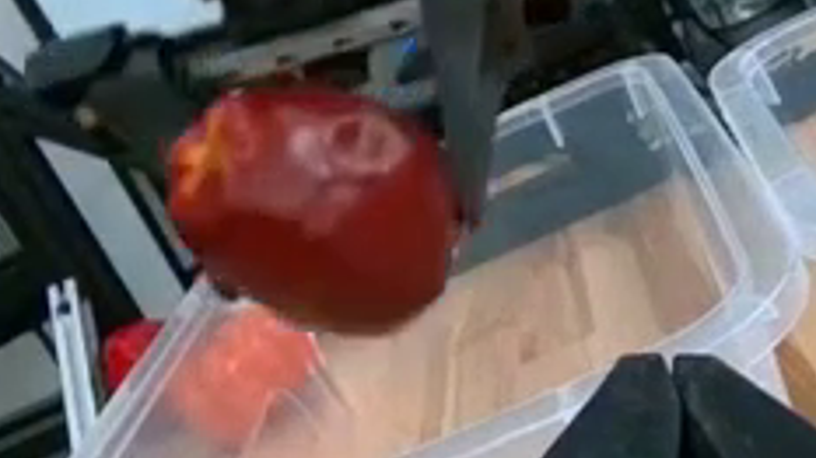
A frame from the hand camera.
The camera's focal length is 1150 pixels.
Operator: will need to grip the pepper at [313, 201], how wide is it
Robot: 8.6 centimeters
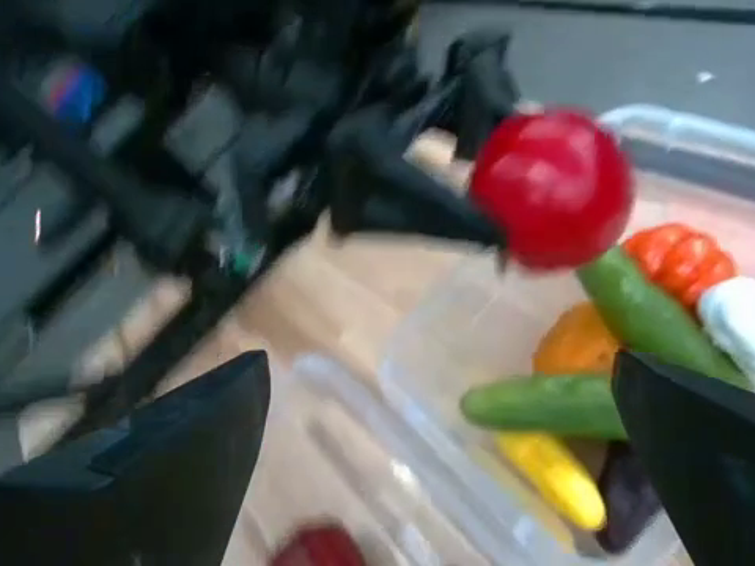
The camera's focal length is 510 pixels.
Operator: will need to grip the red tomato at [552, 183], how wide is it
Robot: 5.3 centimeters
